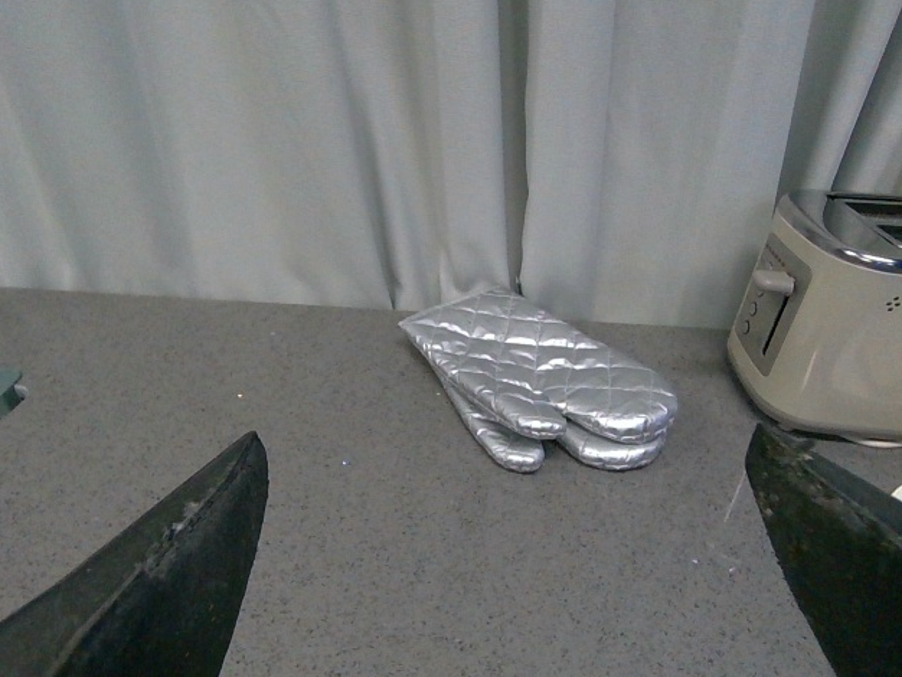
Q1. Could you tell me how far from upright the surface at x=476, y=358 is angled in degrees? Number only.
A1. 84

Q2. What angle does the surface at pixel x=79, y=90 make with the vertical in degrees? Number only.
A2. 0

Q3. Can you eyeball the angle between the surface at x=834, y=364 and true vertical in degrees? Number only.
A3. 1

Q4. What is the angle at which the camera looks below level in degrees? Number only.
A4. 32

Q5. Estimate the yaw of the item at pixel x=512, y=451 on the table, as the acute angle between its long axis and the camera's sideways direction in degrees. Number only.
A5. 48

